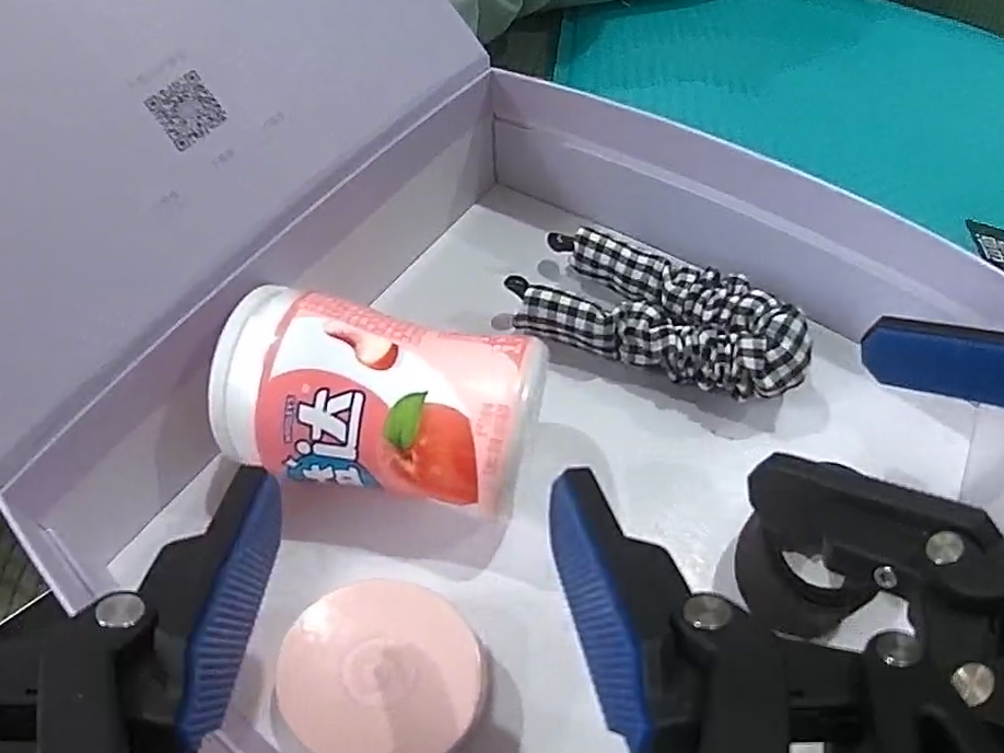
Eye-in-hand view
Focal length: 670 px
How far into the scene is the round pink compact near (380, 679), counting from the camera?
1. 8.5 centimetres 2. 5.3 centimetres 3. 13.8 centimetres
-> 3
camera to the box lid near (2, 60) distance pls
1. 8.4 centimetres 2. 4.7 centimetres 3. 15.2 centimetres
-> 3
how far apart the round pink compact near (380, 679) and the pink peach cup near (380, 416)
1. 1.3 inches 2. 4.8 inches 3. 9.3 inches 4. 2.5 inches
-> 4
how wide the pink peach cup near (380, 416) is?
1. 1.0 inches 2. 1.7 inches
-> 2
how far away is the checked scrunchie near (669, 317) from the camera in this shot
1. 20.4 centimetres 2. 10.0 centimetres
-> 1
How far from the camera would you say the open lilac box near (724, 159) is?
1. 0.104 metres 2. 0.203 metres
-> 2
